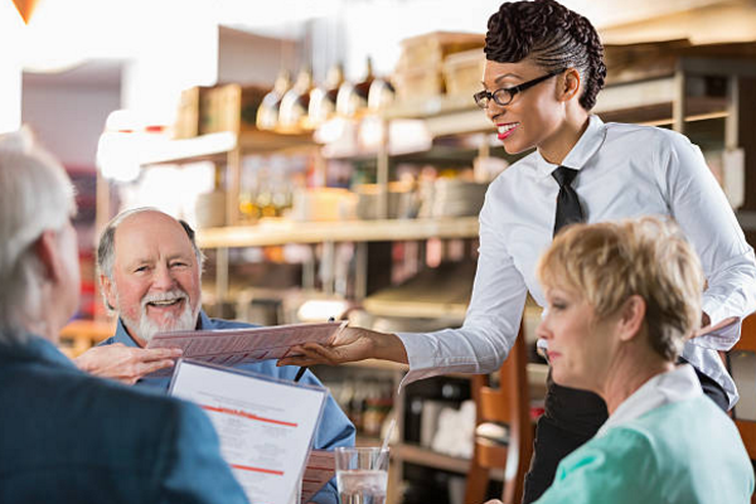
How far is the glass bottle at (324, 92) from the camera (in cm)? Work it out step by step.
Edges: (333, 65), (315, 129)
Real size ~ 39.0 cm
Size in pixels = sqrt((333 - 315)**2 + (129 - 65)**2) = 66 px
Focal length ~ 1100 px
Depth = focal length * real size / size in pixels = 1100 * 39.0 / 66 = 650.0 cm
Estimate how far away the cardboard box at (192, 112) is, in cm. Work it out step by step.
Edges: (196, 85), (185, 138)
Real size ~ 36.7 cm
Size in pixels = sqrt((196 - 185)**2 + (138 - 85)**2) = 54 px
Depth = focal length * real size / size in pixels = 1100 * 36.7 / 54 = 747.6 cm
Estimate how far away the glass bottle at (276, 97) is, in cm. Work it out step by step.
Edges: (283, 71), (264, 130)
Real size ~ 39.0 cm
Size in pixels = sqrt((283 - 264)**2 + (130 - 71)**2) = 62 px
Depth = focal length * real size / size in pixels = 1100 * 39.0 / 62 = 691.9 cm
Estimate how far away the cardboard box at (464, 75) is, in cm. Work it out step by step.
Edges: (465, 51), (464, 96)
Real size ~ 20.6 cm
Size in pixels = sqrt((465 - 464)**2 + (96 - 51)**2) = 45 px
Depth = focal length * real size / size in pixels = 1100 * 20.6 / 45 = 503.6 cm
